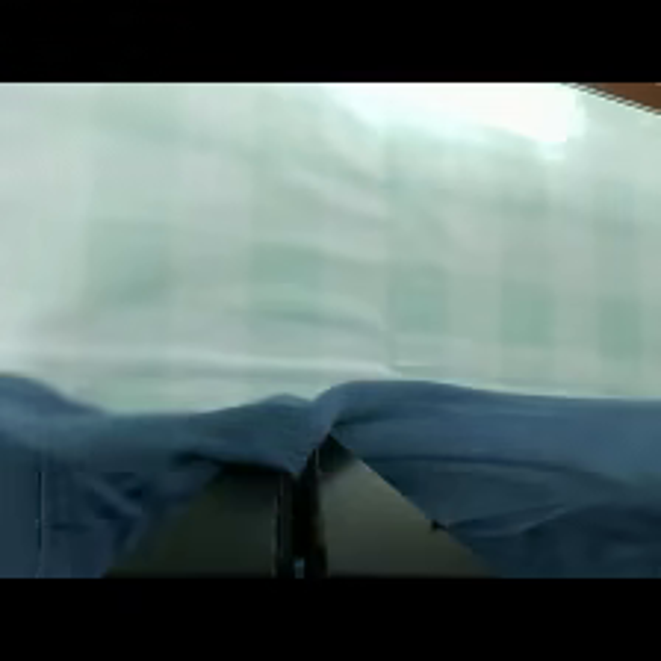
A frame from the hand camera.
So how far away from us is the surface at (54, 390) in this picture? Answer in a sentence. Answer: That's 0.301 metres.
Estimate how far from the lens the surface at (19, 361) is. Tell me briefly. Answer: Estimated at 0.297 metres.
Looking at this photo, is the surface at (650, 355) or the surface at (25, 134) farther from where the picture was taken? Tell me briefly. Answer: Farther: the surface at (650, 355)
Taking 0.3 metres as the threshold, is the surface at (258, 154) beyond it from the camera? Write 1 for yes and 0 for no. Answer: 1
Check whether the distance from the camera to the surface at (591, 382) exceeds 0.18 metres. Write 1 for yes and 0 for no. Answer: 1
